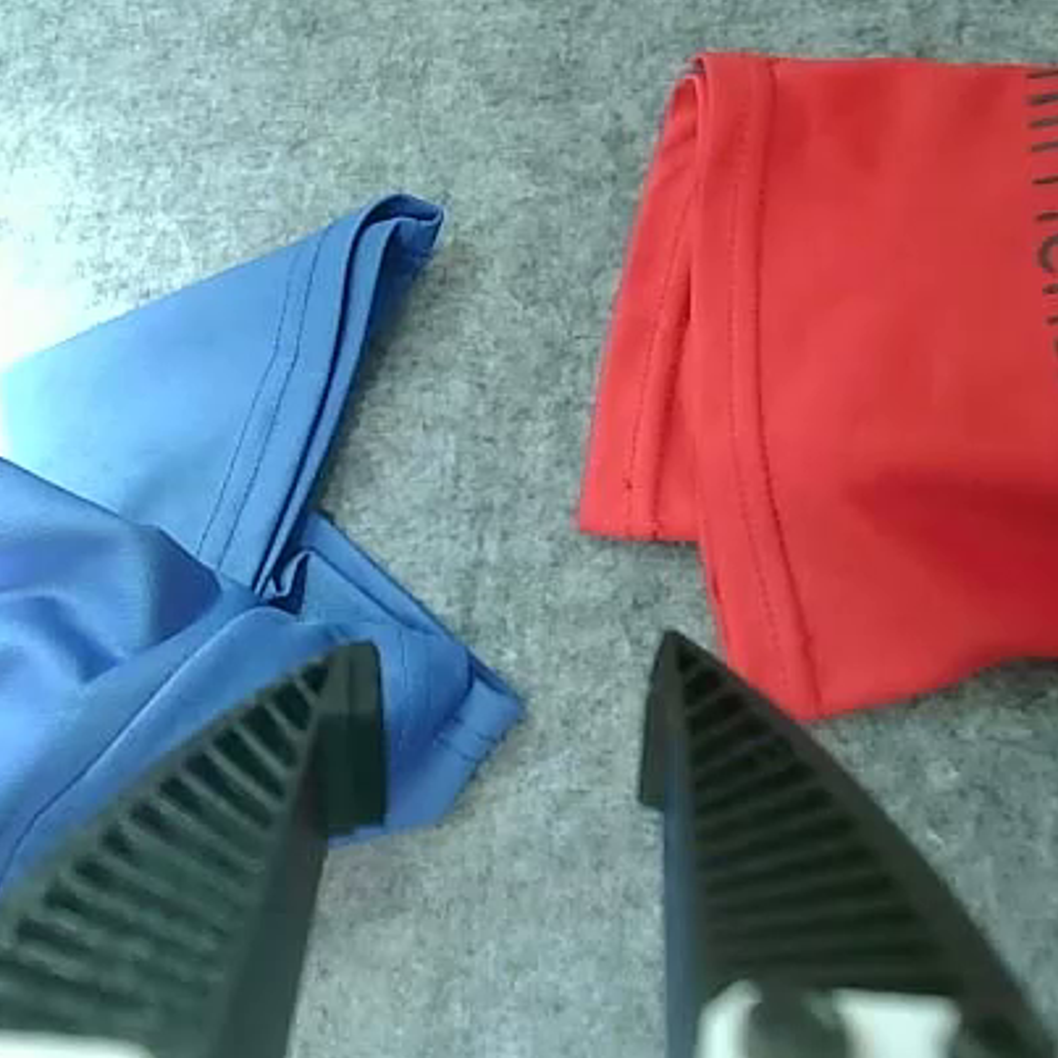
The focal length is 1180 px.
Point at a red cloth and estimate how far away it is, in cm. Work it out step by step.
Position in the image: (946, 374)
Edge pixels: (937, 66), (937, 686)
Size in the image = 686 - 66 = 620 px
True size: about 14.6 cm
Depth = focal length * true size / size in the image = 1180 * 14.6 / 620 = 27.8 cm
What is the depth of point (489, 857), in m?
0.28
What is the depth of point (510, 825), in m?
0.28
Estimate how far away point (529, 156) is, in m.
0.31
